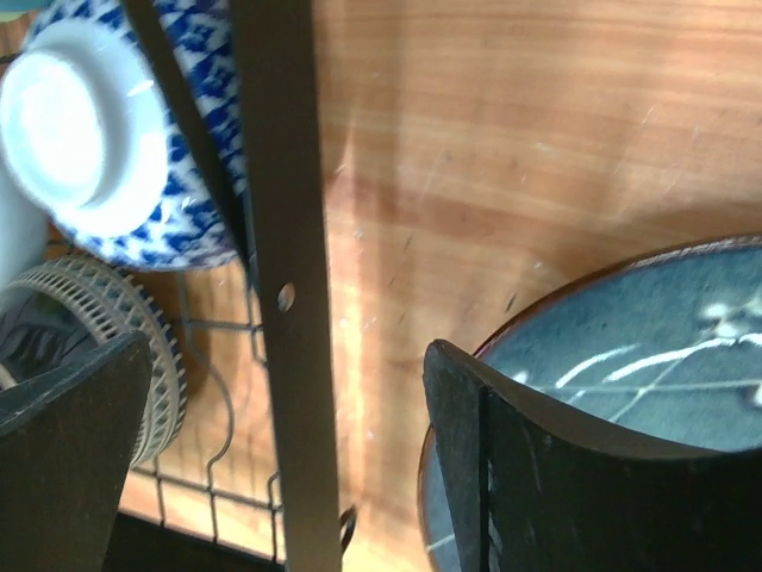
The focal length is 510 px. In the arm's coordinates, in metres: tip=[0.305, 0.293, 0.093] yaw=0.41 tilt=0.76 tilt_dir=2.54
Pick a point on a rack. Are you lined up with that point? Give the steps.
Rack: at (274, 318)
Where the gripper would land if it went straight down: (374, 284)
Offset right in the image ~ -0.010 m
Offset up in the image ~ 0.002 m
Image right, in the arm's axes = (cos(yaw), sin(yaw)) = (cos(0.41), sin(0.41)) = (0.917, 0.399)
Image up, in the arm's axes = (-sin(yaw), cos(yaw)) = (-0.399, 0.917)
Move = offset right * image right + offset up * image up = -0.010 * (0.917, 0.399) + 0.002 * (-0.399, 0.917) = (-0.010, -0.002) m
Goal = tip + move = (0.305, 0.293) + (-0.010, -0.002) = (0.295, 0.291) m
Length of the move = sqrt((-0.010)**2 + (-0.002)**2) = 0.010 m
Lined up (within 0.02 m)? 0.010 < 0.02, so yes
